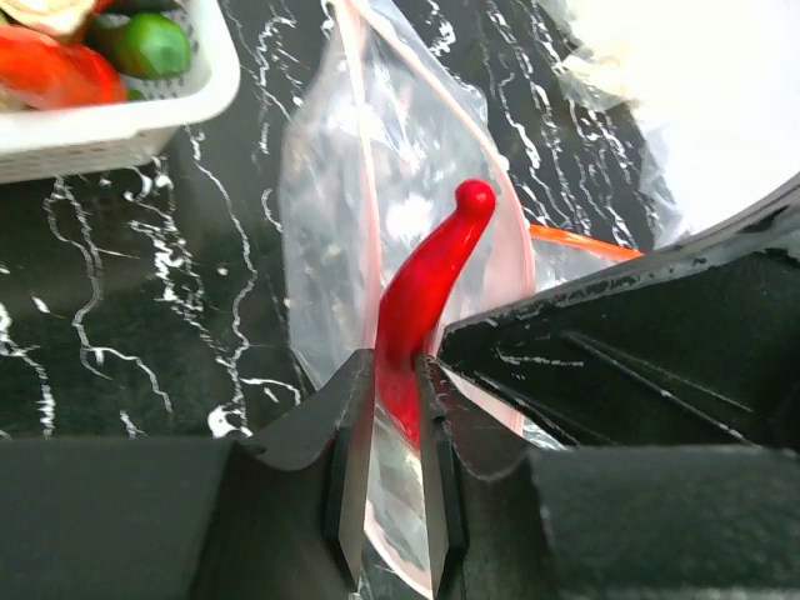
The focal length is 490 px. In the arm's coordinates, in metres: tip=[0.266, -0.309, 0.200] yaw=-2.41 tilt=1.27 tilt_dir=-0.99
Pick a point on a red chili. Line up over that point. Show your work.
Red chili: pixel (418, 293)
Going straight down, the gripper lands at: (395, 367)
Error right in the image ≈ -0.003 m
Error up in the image ≈ 0.016 m
Image right, in the arm's axes = (cos(yaw), sin(yaw)) = (cos(-2.41), sin(-2.41)) = (-0.744, -0.668)
Image up, in the arm's axes = (-sin(yaw), cos(yaw)) = (0.668, -0.744)
Move = error right × image right + error up × image up = -0.003 × (-0.744, -0.668) + 0.016 × (0.668, -0.744) = (0.013, -0.010) m
New position = tip + move = (0.266, -0.309) + (0.013, -0.010) = (0.279, -0.319) m
Distance to move = √(0.013² + (-0.010)²) = 0.016 m
Lined up before moving (within 0.02 m)? 0.016 < 0.02, so yes
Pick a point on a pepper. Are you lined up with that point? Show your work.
Pepper: pixel (45, 74)
Going straight down, the gripper lands at: (395, 367)
Error right in the image ≈ -0.125 m
Error up in the image ≈ 0.114 m
Image right, in the arm's axes = (cos(yaw), sin(yaw)) = (cos(-2.41), sin(-2.41)) = (-0.744, -0.668)
Image up, in the arm's axes = (-sin(yaw), cos(yaw)) = (0.668, -0.744)
Move = error right × image right + error up × image up = -0.125 × (-0.744, -0.668) + 0.114 × (0.668, -0.744) = (0.169, -0.001) m
New position = tip + move = (0.266, -0.309) + (0.169, -0.001) = (0.435, -0.310) m
Distance to move = √(0.169² + (-0.001)²) = 0.169 m
Lined up (within 0.02 m)? 0.169 ≥ 0.02, so no
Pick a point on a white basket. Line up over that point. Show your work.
White basket: pixel (113, 136)
Going straight down, the gripper lands at: (395, 367)
Error right in the image ≈ -0.103 m
Error up in the image ≈ 0.114 m
Image right, in the arm's axes = (cos(yaw), sin(yaw)) = (cos(-2.41), sin(-2.41)) = (-0.744, -0.668)
Image up, in the arm's axes = (-sin(yaw), cos(yaw)) = (0.668, -0.744)
Move = error right × image right + error up × image up = -0.103 × (-0.744, -0.668) + 0.114 × (0.668, -0.744) = (0.153, -0.016) m
New position = tip + move = (0.266, -0.309) + (0.153, -0.016) = (0.419, -0.325) m
Distance to move = √(0.153² + (-0.016)²) = 0.154 m
Lined up before moving (within 0.02 m)? 0.154 ≥ 0.02, so no
